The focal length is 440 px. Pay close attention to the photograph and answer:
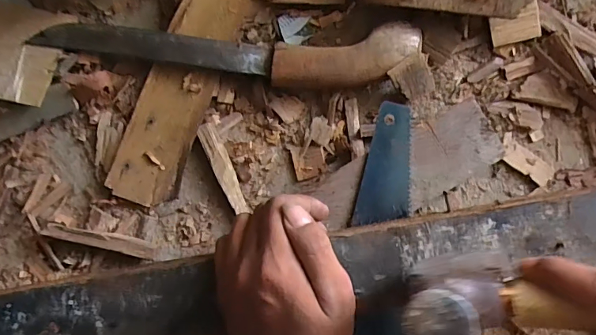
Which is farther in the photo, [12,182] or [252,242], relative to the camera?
[12,182]

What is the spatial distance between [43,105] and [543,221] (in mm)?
440

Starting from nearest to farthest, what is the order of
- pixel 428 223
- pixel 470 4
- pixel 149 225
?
pixel 428 223
pixel 470 4
pixel 149 225

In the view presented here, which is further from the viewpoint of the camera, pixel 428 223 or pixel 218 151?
pixel 218 151

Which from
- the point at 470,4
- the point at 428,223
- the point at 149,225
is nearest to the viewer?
the point at 428,223

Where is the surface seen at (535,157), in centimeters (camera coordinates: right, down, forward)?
(20.9, -0.9, 39.0)

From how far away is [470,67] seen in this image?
407 millimetres

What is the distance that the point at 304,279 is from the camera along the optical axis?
0.849 ft

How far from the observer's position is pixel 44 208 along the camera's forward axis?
42.3 cm

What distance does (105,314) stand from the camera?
1.055 feet

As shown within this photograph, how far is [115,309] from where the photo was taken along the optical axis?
0.321 metres

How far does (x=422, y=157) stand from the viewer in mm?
371

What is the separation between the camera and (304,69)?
15.14 inches

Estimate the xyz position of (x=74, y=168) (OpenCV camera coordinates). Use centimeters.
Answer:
(-21.9, 0.1, 43.4)

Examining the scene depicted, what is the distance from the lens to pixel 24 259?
1.399 feet

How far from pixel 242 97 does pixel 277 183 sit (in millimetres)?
88

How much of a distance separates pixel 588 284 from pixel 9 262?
47.1 cm

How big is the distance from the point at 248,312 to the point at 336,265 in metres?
0.062

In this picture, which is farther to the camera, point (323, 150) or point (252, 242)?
point (323, 150)

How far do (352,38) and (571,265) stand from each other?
27.9 cm

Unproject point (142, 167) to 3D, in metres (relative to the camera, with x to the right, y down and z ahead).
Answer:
(-0.146, 0.000, 0.414)

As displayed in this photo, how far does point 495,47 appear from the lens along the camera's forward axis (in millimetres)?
400

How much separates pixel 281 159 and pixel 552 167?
24.2cm
